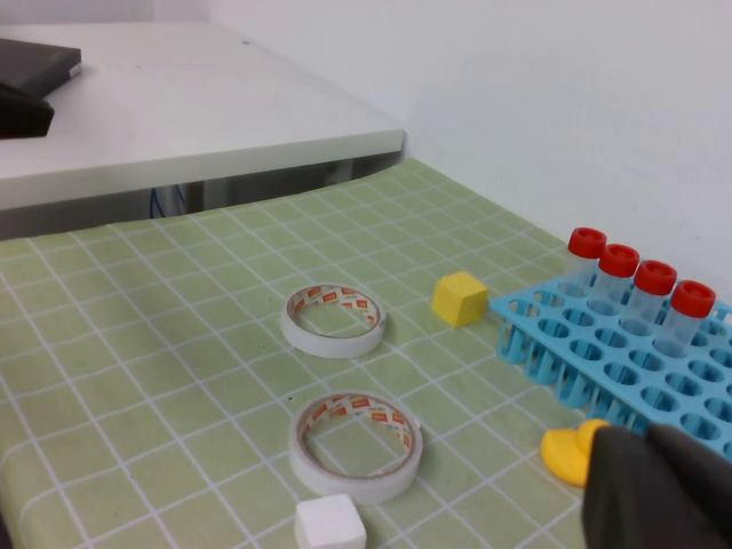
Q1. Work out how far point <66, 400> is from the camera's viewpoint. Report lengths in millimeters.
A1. 518 millimeters.

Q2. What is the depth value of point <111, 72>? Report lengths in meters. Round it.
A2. 1.01 meters.

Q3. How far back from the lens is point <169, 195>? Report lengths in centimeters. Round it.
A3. 85 centimeters.

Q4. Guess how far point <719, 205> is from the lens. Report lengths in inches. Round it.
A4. 26 inches.

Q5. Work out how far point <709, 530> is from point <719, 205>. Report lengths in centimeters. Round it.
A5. 65 centimeters.

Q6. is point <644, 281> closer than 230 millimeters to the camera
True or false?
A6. False.

